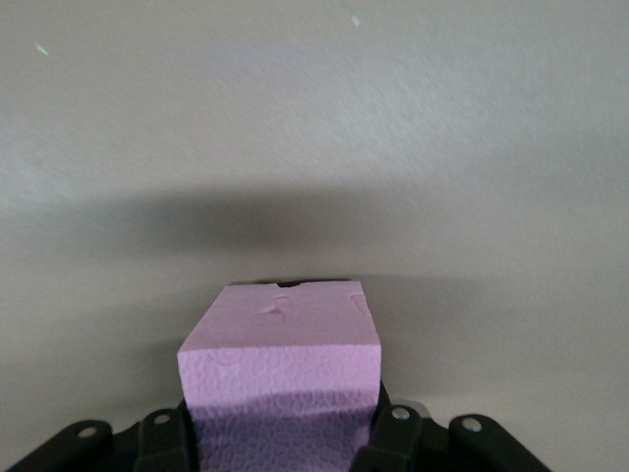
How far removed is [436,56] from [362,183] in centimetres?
6.2

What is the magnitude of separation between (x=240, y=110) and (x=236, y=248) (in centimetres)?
6.2

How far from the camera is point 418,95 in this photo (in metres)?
0.164

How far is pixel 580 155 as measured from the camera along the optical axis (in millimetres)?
167

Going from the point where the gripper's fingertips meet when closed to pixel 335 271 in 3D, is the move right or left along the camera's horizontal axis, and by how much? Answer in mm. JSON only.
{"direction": "right", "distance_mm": 20}

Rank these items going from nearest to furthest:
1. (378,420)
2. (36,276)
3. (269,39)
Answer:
(378,420) → (269,39) → (36,276)

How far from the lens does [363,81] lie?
0.535 feet

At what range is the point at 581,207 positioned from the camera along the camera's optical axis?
17.1 centimetres

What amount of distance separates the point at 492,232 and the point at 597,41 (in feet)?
0.294

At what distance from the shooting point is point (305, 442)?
0.390 feet

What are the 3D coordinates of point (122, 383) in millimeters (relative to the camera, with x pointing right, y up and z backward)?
(-98, -73, -190)

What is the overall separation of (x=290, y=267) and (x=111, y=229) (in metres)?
0.085

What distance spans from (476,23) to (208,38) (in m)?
0.113

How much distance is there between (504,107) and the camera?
0.538 ft

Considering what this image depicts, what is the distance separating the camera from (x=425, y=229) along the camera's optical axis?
174 millimetres

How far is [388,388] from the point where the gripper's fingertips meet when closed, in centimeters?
5.5

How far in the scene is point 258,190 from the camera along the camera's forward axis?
172 millimetres

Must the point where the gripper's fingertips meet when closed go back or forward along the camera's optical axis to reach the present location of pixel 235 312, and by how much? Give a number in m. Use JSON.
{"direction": "back", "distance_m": 0.025}

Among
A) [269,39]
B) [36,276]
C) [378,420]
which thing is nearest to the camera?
[378,420]

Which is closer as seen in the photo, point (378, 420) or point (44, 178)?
point (378, 420)

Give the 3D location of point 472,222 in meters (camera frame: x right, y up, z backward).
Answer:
(0.071, 0.007, -0.173)

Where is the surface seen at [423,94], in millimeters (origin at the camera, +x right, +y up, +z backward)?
(46, 62, -164)

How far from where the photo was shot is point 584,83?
6.36 inches

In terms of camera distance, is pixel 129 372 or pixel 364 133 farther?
pixel 129 372

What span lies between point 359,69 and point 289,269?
9.4cm

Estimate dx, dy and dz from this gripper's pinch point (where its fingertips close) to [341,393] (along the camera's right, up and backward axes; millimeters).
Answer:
(18, 12, 48)
